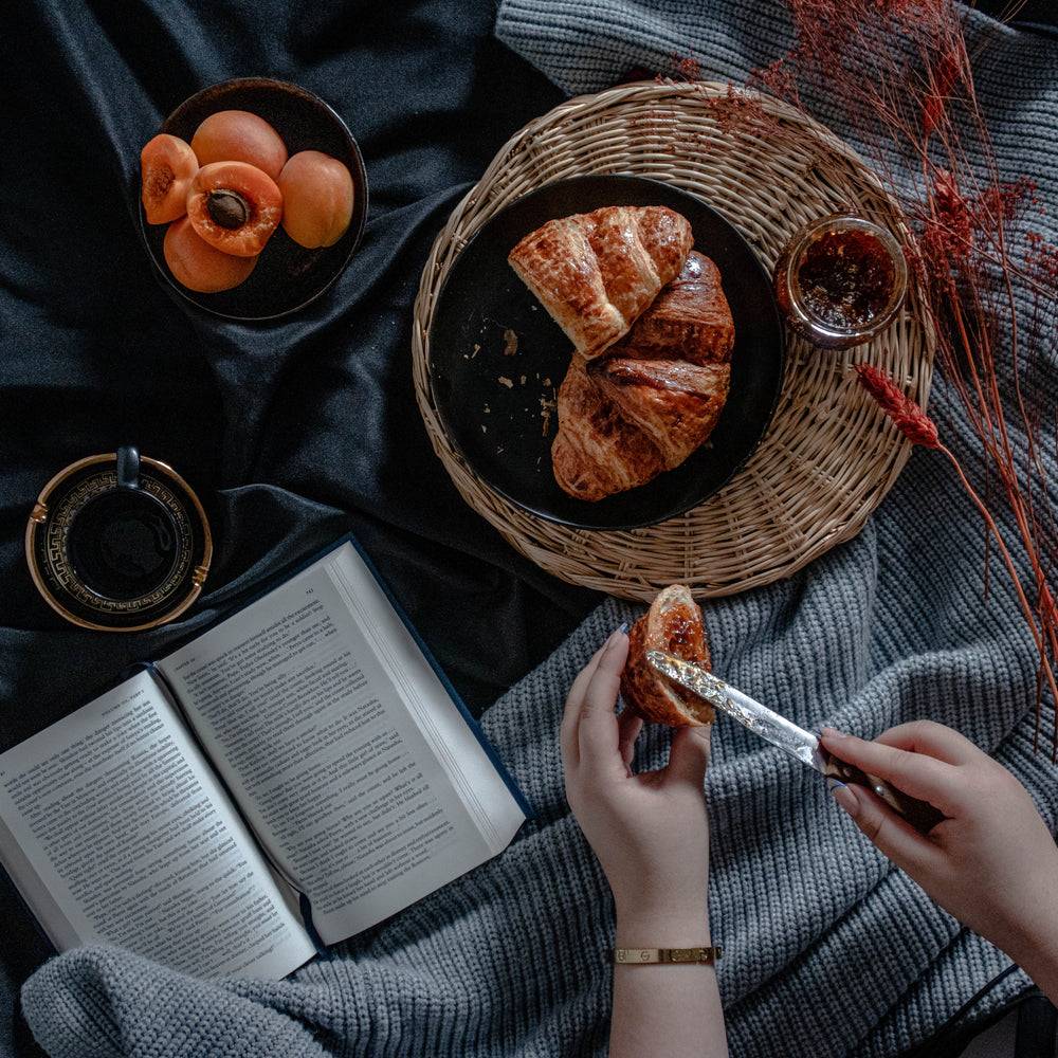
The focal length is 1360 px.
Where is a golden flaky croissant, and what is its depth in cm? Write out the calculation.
Pixel: (646, 390)
Opposite edges: (572, 494), (718, 272)
Size in the image = sqrt((718 - 572)^2 + (494 - 272)^2) = 266 px
Physical size ≈ 15.5 cm
Distance from the camera = focal length * physical size / size in the image = 1360 * 15.5 / 266 = 79.2 cm
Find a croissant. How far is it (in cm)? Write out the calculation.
Pixel: (601, 269)
Opposite edges: (535, 296), (690, 229)
Size in the image = sqrt((690 - 535)^2 + (296 - 229)^2) = 169 px
Physical size ≈ 9.6 cm
Distance from the camera = focal length * physical size / size in the image = 1360 * 9.6 / 169 = 77.3 cm
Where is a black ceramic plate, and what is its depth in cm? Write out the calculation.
Pixel: (534, 360)
Opposite edges: (430, 360), (782, 363)
Size in the image = sqrt((782 - 430)^2 + (363 - 360)^2) = 352 px
Physical size ≈ 21.4 cm
Distance from the camera = focal length * physical size / size in the image = 1360 * 21.4 / 352 = 82.7 cm
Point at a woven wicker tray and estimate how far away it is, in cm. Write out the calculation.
Pixel: (819, 386)
Opposite edges: (654, 81), (755, 585)
Size in the image = sqrt((755 - 654)^2 + (585 - 81)^2) = 514 px
Physical size ≈ 31.5 cm
Distance from the camera = focal length * physical size / size in the image = 1360 * 31.5 / 514 = 83.3 cm
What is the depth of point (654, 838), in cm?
78.1
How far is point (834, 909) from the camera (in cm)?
83.6
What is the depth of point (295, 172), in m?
0.833
